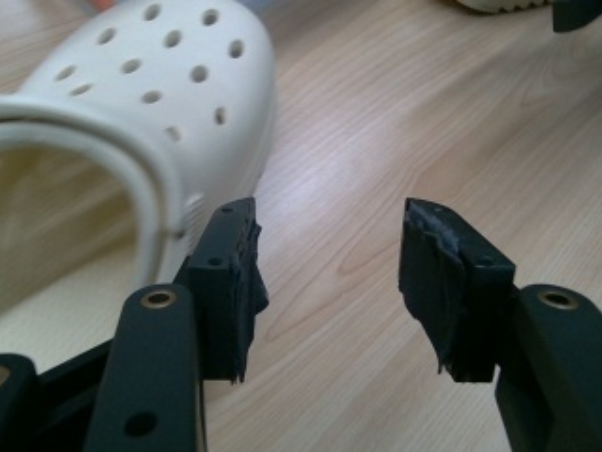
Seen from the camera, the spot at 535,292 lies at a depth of seven centimetres.
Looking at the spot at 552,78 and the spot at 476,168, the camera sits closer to the spot at 476,168.
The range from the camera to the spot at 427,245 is nine centimetres.
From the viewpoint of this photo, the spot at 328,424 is eighteen centimetres away.
